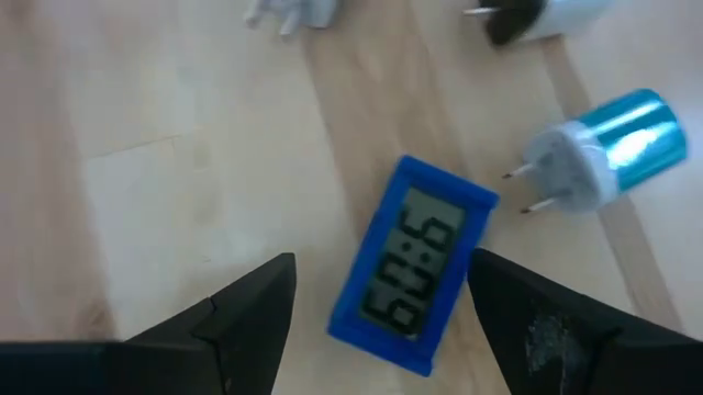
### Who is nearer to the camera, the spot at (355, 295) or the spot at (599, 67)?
spot at (355, 295)

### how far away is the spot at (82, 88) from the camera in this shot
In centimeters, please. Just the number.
12.8

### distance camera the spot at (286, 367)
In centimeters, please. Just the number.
12.2

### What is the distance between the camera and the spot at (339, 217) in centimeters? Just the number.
12.9

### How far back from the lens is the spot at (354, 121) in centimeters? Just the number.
13.3

